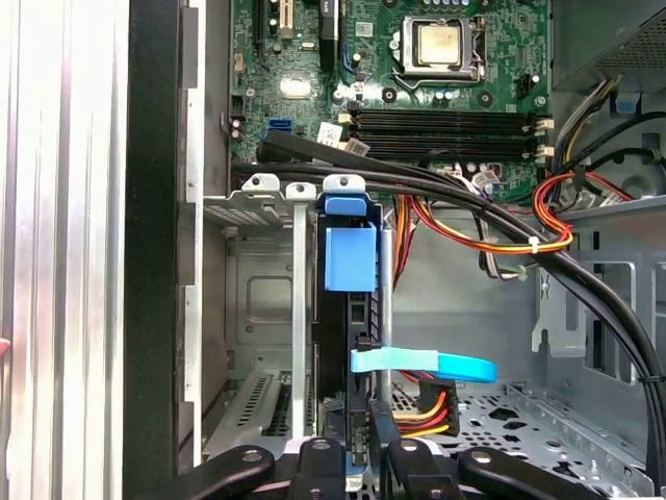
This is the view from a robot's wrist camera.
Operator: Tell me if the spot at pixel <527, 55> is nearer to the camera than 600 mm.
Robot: Yes
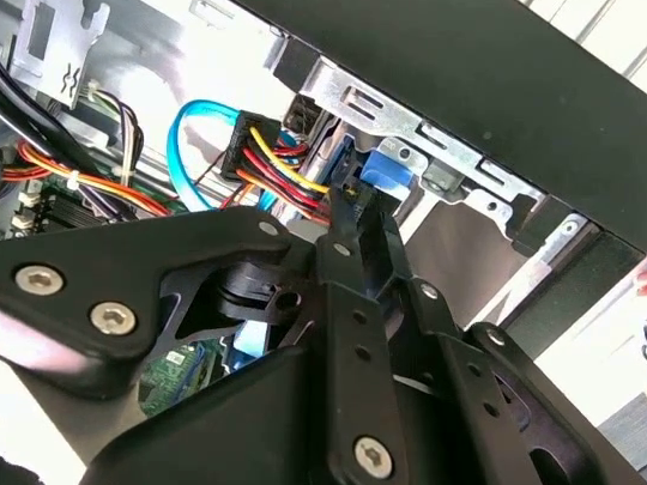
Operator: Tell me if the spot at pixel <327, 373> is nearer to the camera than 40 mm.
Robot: No
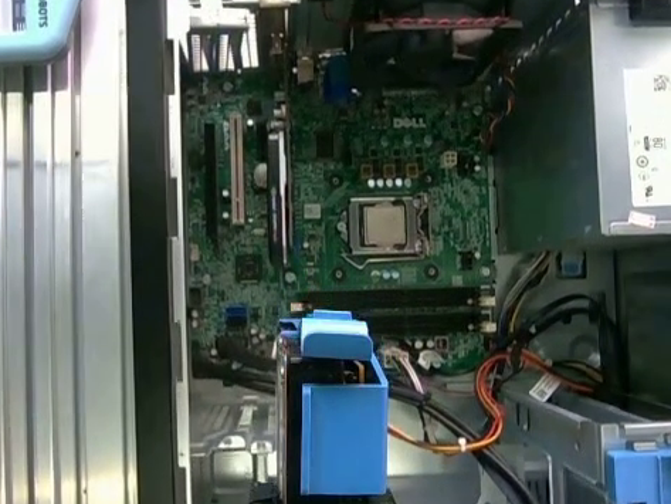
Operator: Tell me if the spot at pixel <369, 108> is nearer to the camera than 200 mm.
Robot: No
